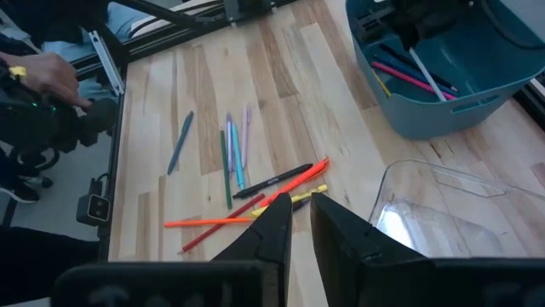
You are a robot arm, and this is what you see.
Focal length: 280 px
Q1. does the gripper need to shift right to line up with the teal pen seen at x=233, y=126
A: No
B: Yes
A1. A

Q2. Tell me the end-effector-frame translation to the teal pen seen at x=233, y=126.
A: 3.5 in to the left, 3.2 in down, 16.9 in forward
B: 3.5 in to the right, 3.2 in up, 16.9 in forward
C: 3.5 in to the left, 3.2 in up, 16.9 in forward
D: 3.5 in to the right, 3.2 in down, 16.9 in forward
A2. A

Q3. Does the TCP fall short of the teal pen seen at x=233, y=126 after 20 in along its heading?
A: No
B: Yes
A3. A

